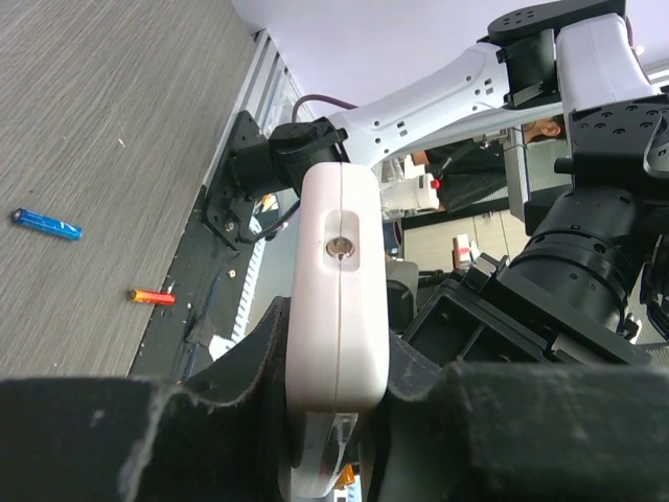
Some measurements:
range to the point at (x=442, y=95) ... 0.435 metres
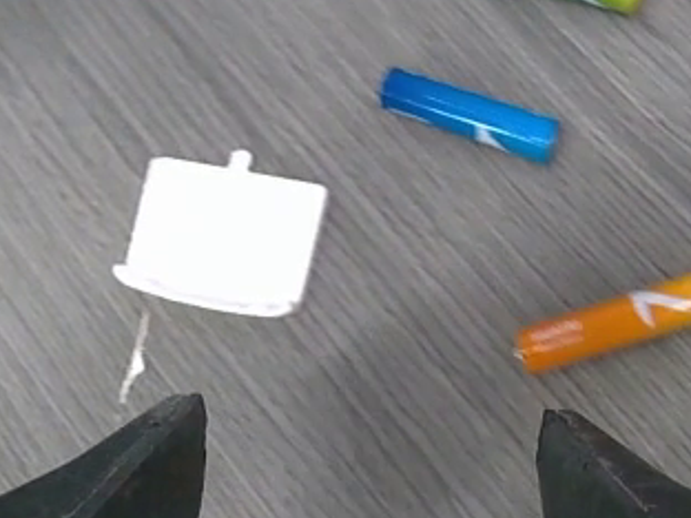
range to the point at (x=625, y=434) ... 0.183 metres
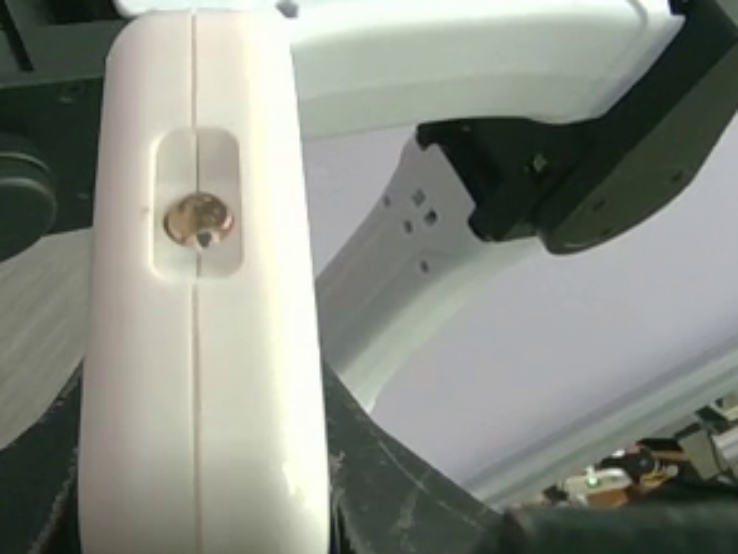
range to the point at (x=255, y=270) ... 0.076 metres
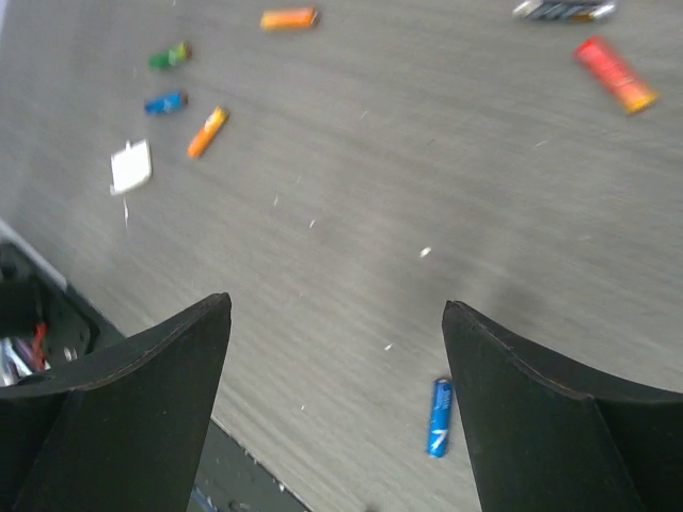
range to the point at (x=217, y=371) ... 0.135 metres
